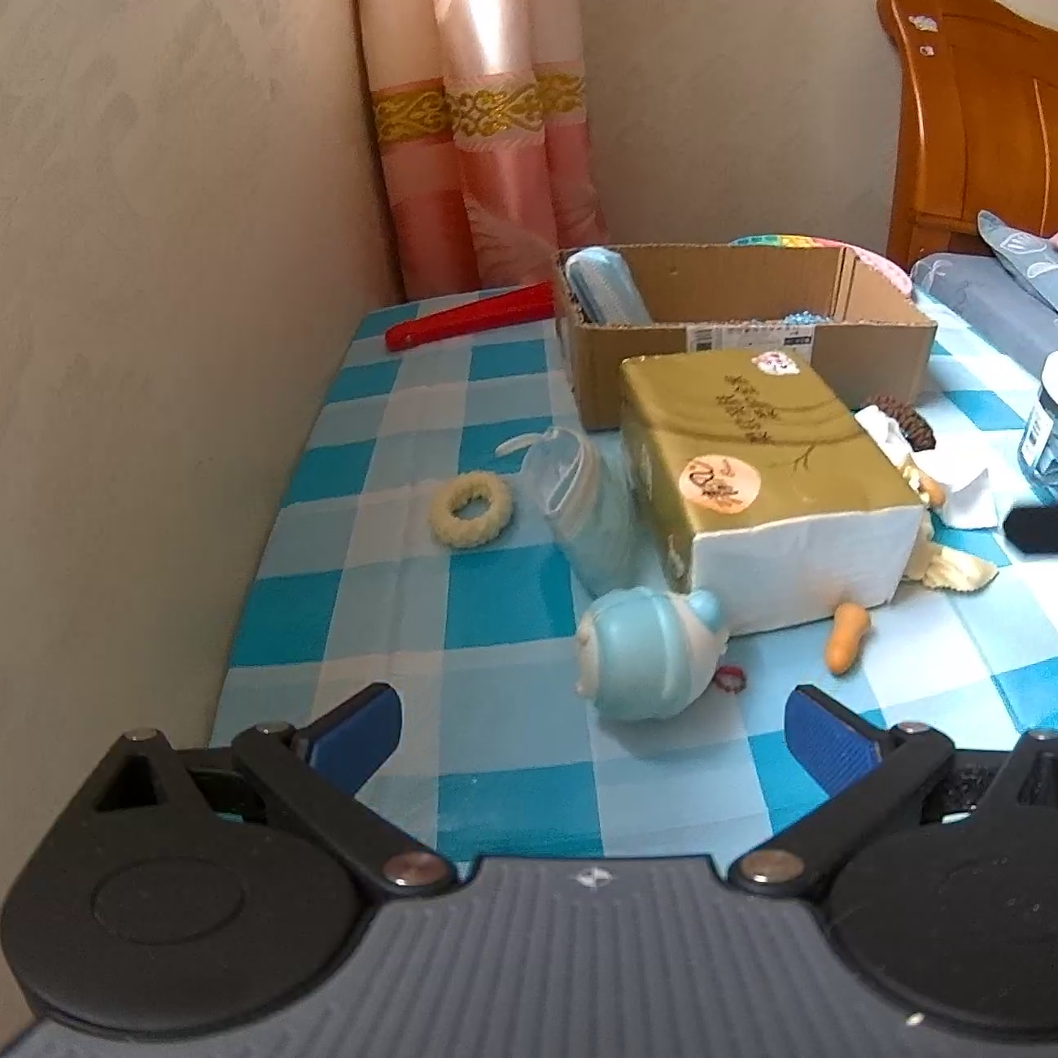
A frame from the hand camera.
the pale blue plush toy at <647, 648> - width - 4.8 centimetres.
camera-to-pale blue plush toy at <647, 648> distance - 18.7 centimetres.
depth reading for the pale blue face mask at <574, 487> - 22.9 centimetres.
